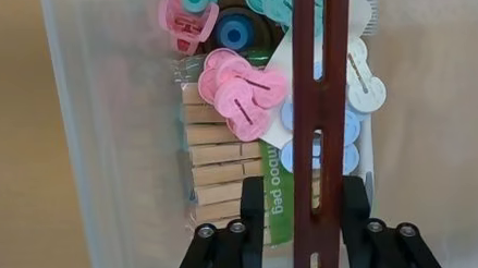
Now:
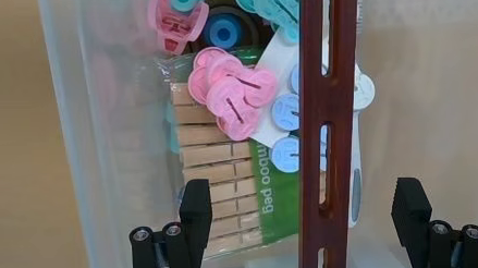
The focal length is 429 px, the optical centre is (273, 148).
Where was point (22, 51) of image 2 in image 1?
[35, 54]
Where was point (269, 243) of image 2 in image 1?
[278, 243]
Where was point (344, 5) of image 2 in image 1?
moved
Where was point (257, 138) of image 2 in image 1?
[266, 139]
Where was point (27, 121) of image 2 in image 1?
[40, 123]
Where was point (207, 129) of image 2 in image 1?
[217, 128]
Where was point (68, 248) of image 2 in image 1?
[80, 249]
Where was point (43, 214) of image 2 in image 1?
[55, 215]
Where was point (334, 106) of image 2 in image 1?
moved
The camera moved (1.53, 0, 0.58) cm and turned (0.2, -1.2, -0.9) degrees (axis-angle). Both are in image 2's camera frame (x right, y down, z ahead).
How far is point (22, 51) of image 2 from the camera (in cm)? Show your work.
Same point in image 1: (35, 54)
Lens distortion: small
With the camera's turn undone = (35, 54) rotated by (-0.2, 1.2, 0.9) degrees = (48, 53)
Disparity in x = 48 - 22 = 26 px
Pixels from centre = 48 - 273 = -225 px
Depth = (focal length · move right - pixels from centre · move ahead) / disparity = (429 · 1.53 - (-225) · 0.58) / 26 = (656.37 - (-130.5)) / 26 = 786.87 / 26 = 30.3 cm
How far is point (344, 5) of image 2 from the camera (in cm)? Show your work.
Same point in image 1: it moved, so can't triangulate
Depth ≈ 15.7 cm
